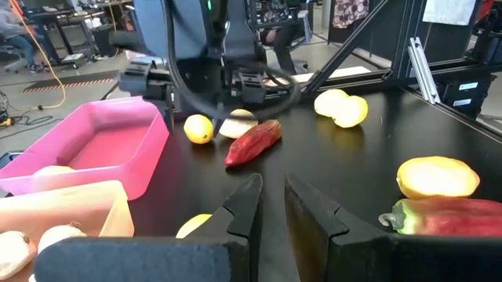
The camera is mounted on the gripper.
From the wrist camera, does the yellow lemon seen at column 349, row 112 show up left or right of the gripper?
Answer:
Right
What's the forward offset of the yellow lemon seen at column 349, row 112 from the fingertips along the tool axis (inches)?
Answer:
13.5 in
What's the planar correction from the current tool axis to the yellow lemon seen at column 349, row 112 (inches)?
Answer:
Right by 6.3 in / down by 1.8 in
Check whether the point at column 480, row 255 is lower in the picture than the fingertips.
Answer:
Yes
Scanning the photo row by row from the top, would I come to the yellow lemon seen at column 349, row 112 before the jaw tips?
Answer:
Yes
